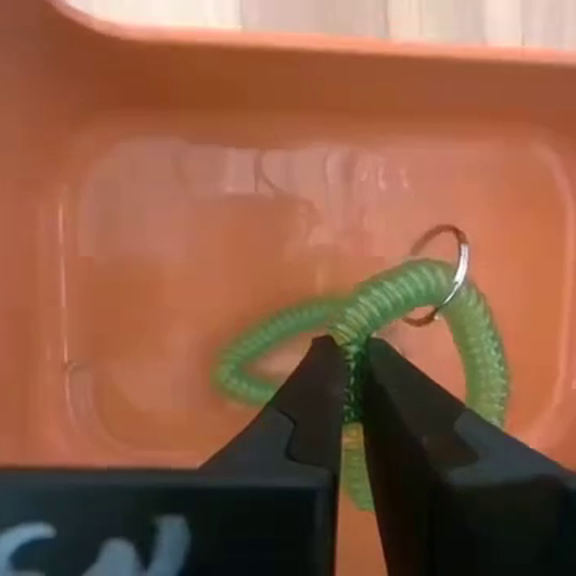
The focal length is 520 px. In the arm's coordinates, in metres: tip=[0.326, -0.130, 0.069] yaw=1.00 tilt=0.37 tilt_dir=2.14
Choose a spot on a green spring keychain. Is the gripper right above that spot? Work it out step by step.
Green spring keychain: at (421, 282)
Going straight down, the gripper lands at: (300, 341)
Error right in the picture ≈ 0.019 m
Error up in the picture ≈ 0.019 m
Picture right, in the arm's axes = (cos(yaw), sin(yaw)) = (cos(1.00), sin(1.00)) = (0.540, 0.841)
Picture up, in the arm's axes = (-sin(yaw), cos(yaw)) = (-0.841, 0.540)
Move = error right * picture right + error up * picture up = 0.019 * (0.540, 0.841) + 0.019 * (-0.841, 0.540) = (-0.006, 0.026) m
Target = tip + move = (0.326, -0.130) + (-0.006, 0.026) = (0.320, -0.104) m
Distance to move = sqrt((-0.006)^2 + 0.026^2) = 0.027 m
Lined up (within 0.02 m)? 0.027 >= 0.02, so no
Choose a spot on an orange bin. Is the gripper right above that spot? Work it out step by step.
Orange bin: at (156, 181)
Going straight down, the gripper lands at: (300, 341)
Error right in the picture ≈ -0.047 m
Error up in the picture ≈ 0.051 m
Picture right, in the arm's axes = (cos(yaw), sin(yaw)) = (cos(1.00), sin(1.00)) = (0.540, 0.841)
Picture up, in the arm's axes = (-sin(yaw), cos(yaw)) = (-0.841, 0.540)
Move = error right * picture right + error up * picture up = -0.047 * (0.540, 0.841) + 0.051 * (-0.841, 0.540) = (-0.068, -0.012) m
Target = tip + move = (0.326, -0.130) + (-0.068, -0.012) = (0.258, -0.142) m
Distance to move = sqrt((-0.068)^2 + (-0.012)^2) = 0.069 m
Lined up (within 0.02 m)? 0.069 >= 0.02, so no
